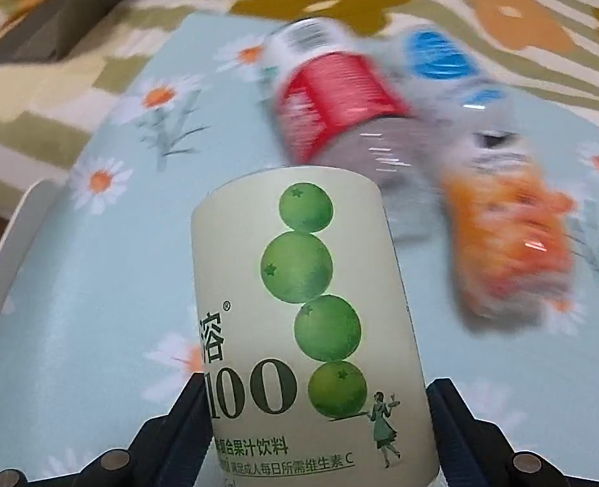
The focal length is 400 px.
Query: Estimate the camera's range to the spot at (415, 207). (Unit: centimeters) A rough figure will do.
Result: Approx. 20 cm
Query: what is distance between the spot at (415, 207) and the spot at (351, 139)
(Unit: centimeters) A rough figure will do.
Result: Approx. 6 cm
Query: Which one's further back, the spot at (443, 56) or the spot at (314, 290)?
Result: The spot at (443, 56)
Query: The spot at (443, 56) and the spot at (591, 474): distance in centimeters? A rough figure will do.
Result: Approx. 26 cm
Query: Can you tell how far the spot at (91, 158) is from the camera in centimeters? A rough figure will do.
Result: Approx. 22 cm
